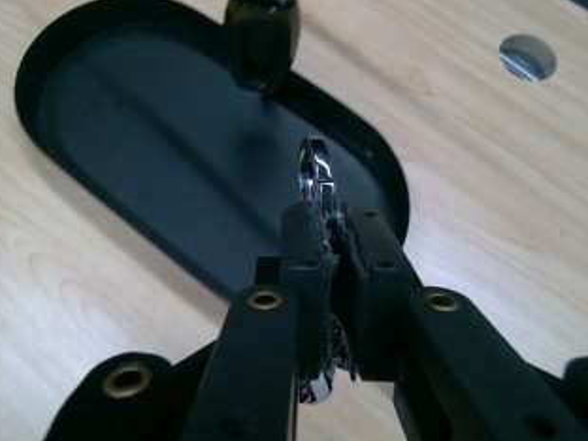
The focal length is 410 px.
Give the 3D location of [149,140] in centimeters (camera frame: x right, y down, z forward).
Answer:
(-10.6, -5.9, 30.1)

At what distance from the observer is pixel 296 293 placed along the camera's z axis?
3.07 inches

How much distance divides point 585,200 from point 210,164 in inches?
11.08

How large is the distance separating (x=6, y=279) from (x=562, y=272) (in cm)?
37.5

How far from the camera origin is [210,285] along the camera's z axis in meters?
0.268

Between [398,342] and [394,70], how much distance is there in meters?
0.304

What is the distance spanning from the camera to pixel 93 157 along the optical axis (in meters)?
0.294

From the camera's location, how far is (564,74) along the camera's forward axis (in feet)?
1.135

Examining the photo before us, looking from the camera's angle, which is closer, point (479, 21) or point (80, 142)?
point (80, 142)

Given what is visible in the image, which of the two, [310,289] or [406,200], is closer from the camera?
[310,289]

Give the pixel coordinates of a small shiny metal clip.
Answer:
(315, 174)

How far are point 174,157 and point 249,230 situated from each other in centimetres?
7.9

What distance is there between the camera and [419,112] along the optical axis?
12.79 inches

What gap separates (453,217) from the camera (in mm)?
296

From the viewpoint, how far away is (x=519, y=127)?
1.068 feet

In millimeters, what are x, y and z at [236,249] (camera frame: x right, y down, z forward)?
(-39, 20, 276)

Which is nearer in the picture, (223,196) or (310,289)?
(310,289)

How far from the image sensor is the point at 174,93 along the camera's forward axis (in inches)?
12.39

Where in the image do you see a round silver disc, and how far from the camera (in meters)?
[528,57], 0.350 meters
